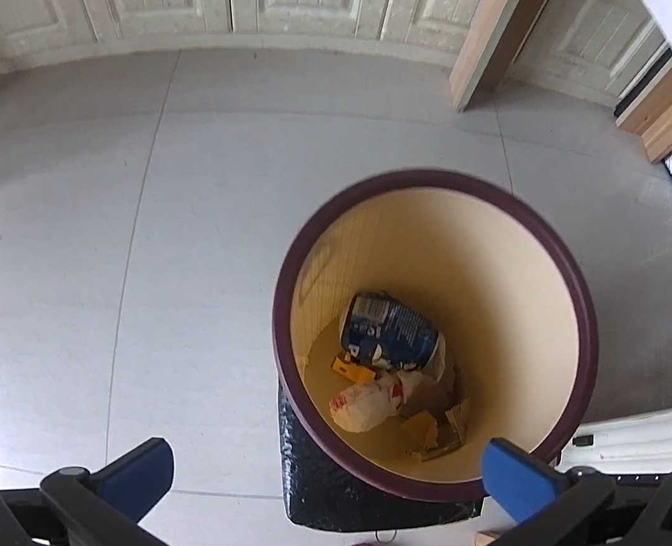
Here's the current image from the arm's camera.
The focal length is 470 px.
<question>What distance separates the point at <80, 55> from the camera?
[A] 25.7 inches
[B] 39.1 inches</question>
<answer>[B] 39.1 inches</answer>
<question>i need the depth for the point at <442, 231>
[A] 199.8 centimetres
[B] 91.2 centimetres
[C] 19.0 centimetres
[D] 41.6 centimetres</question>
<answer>[D] 41.6 centimetres</answer>
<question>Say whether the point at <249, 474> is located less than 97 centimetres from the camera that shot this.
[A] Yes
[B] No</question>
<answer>[A] Yes</answer>
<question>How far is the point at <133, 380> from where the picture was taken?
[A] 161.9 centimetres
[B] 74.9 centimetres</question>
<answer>[B] 74.9 centimetres</answer>
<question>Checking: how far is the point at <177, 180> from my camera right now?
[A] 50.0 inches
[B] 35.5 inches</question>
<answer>[B] 35.5 inches</answer>
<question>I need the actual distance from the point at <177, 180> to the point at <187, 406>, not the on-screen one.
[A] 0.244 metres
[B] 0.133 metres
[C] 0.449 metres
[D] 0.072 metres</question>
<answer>[C] 0.449 metres</answer>
